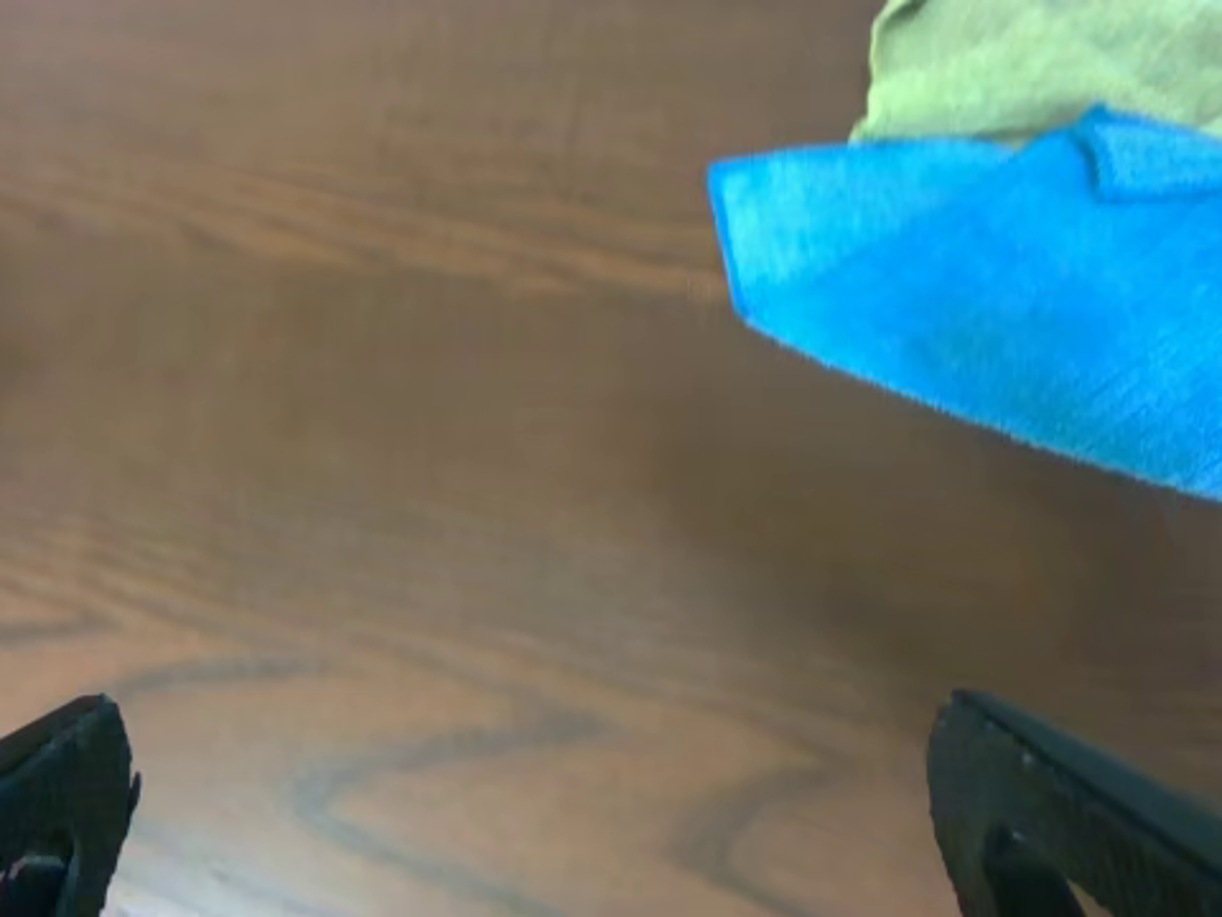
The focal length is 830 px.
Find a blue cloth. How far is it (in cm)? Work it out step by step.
Location: (1075, 289)
Opposite edges: (986, 425), (1077, 122)
Span in the image = √((1077 − 986)² + (425 − 122)²) = 316 px
True span ≈ 12.8 cm
Depth = focal length × true span / span in the image = 830 × 12.8 / 316 = 33.6 cm
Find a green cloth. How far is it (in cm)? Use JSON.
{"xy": [991, 67], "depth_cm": 34.2}
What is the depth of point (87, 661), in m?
0.32
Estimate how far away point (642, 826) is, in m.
0.28
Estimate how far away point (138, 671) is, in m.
0.32
